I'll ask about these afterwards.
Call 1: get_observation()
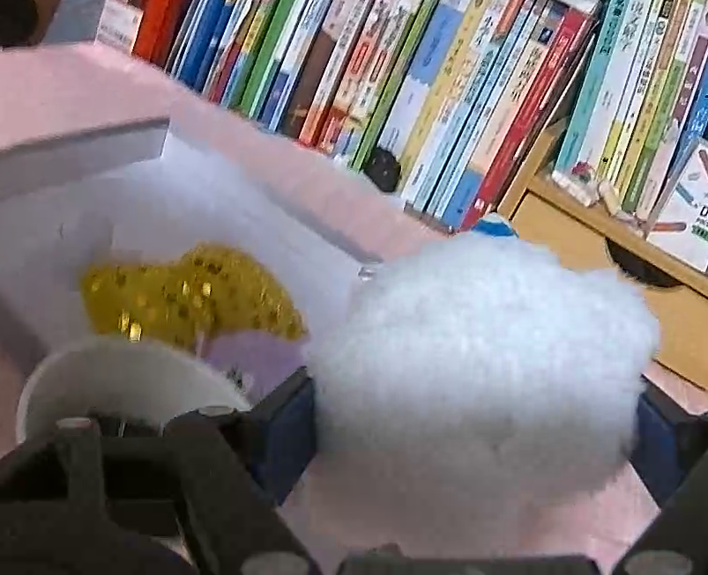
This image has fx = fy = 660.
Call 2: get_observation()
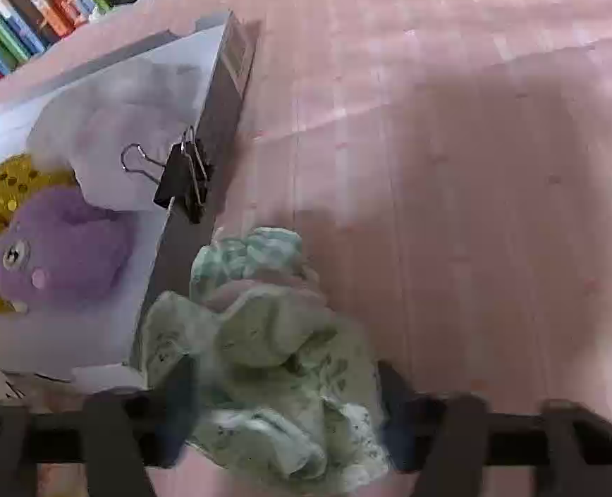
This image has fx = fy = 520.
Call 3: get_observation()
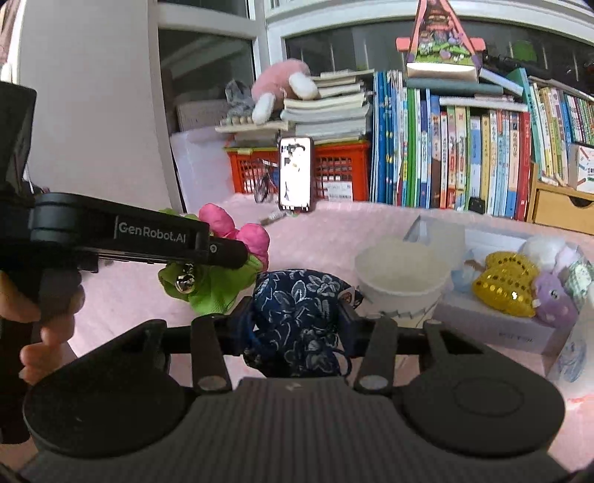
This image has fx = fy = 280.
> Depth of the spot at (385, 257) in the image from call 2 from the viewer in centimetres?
About 19.5 centimetres from the camera.
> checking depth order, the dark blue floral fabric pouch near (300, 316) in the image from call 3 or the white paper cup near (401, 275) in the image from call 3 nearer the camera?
The dark blue floral fabric pouch is nearer.
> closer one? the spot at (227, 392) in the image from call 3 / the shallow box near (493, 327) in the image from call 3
It looks like the spot at (227, 392) in the image from call 3 is nearer.
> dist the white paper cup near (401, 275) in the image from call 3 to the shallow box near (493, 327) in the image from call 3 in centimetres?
About 10.9 centimetres apart.
